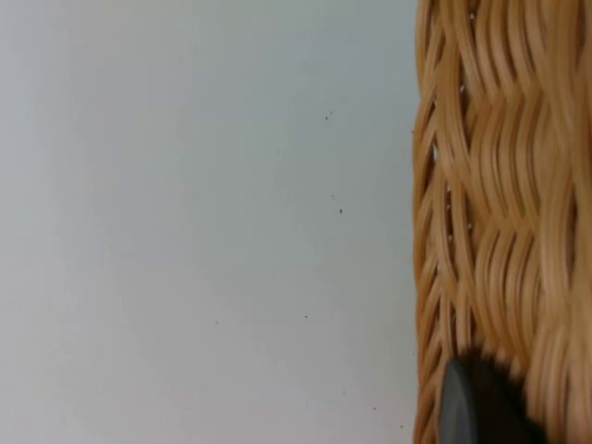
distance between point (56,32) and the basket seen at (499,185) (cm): 18.6
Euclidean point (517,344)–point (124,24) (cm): 19.5
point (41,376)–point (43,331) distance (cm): 1.5
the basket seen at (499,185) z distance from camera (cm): 10.6
